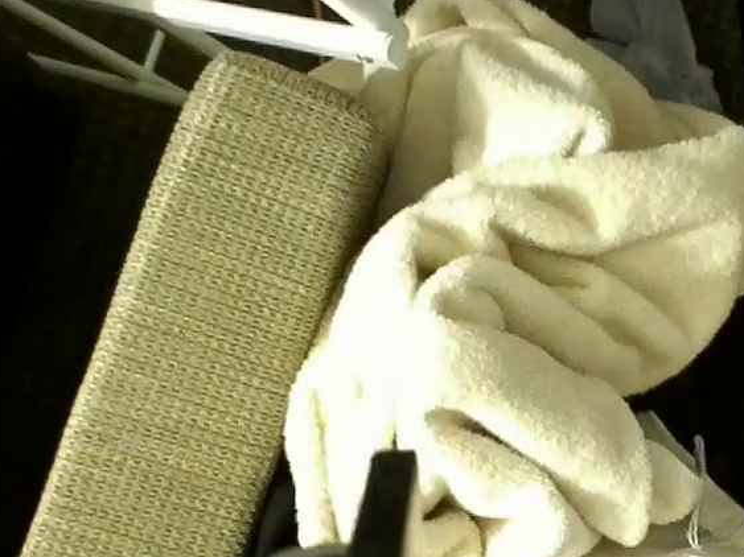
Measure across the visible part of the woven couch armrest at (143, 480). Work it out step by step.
Real size ≈ 10.3 cm
Edges: (57, 448), (252, 521)
Apparent size = √((252 - 57)² + (521 - 448)²) = 208 px
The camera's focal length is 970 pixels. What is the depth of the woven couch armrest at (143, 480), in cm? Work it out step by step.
Distance from the camera = focal length × real size / apparent size = 970 × 10.3 / 208 = 48.0 cm
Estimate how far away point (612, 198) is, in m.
0.536
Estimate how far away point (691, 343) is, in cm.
62.0
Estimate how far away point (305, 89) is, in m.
0.487
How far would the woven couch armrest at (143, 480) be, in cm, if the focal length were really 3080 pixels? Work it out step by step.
Distance from the camera = focal length × real size / apparent size = 3080 × 10.3 / 208 = 152.5 cm
